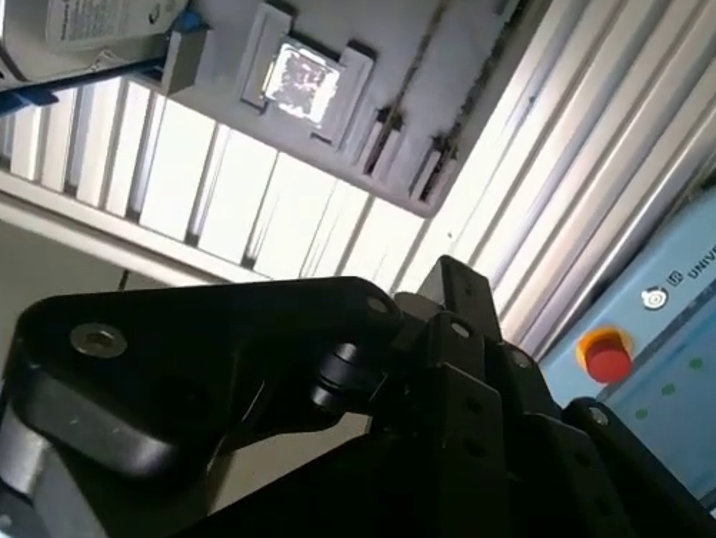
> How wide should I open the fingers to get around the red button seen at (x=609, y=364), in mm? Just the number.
28
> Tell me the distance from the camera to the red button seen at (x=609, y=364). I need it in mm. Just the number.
367
